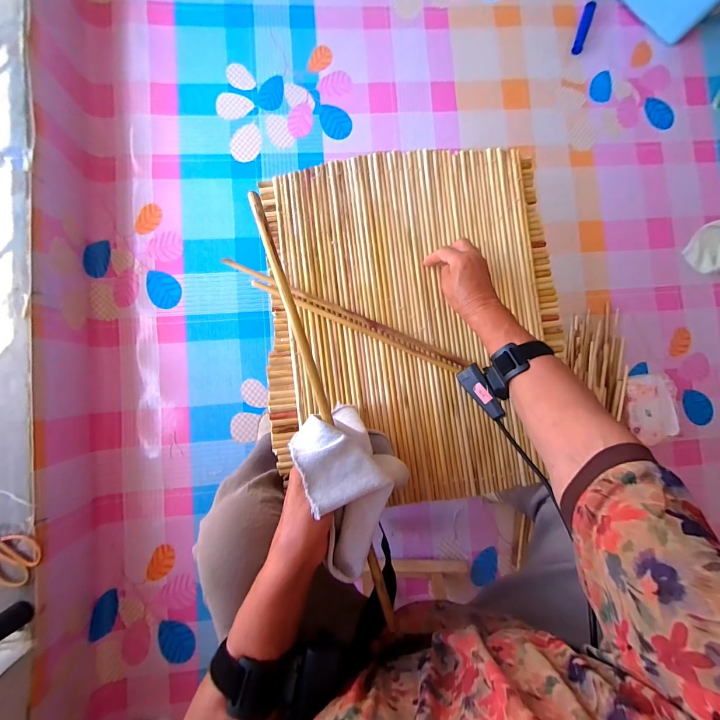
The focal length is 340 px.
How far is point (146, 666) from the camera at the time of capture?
27.31 inches

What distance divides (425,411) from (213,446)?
0.479m

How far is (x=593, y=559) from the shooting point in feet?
0.803

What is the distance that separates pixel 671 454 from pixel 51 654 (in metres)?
1.255

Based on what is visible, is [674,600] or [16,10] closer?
[674,600]

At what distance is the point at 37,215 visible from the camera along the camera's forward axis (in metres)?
0.581

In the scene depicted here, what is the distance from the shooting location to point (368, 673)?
0.976 ft

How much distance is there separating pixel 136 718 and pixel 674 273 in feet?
4.887

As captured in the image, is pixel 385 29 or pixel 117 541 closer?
pixel 117 541

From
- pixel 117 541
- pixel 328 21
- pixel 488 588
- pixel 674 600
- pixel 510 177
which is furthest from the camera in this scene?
pixel 328 21

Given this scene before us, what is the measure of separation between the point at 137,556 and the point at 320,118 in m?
1.028

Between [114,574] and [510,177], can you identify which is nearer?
[510,177]

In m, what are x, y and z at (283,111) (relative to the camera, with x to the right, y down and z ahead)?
(-0.173, -0.559, 0.759)

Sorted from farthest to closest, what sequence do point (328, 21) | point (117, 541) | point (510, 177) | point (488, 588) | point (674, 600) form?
point (328, 21) > point (117, 541) > point (510, 177) > point (488, 588) > point (674, 600)

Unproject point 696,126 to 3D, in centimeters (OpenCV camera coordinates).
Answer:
(80.8, -56.2, 81.0)

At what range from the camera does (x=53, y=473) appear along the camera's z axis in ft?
1.989

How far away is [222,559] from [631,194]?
1081mm

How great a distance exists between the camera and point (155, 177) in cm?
72.4

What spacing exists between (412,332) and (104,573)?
77.9cm

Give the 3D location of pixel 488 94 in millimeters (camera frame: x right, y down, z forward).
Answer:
(310, -644, 817)

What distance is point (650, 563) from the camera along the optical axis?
0.676 feet

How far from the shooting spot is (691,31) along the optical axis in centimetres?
80.6

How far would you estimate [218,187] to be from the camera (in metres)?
0.739
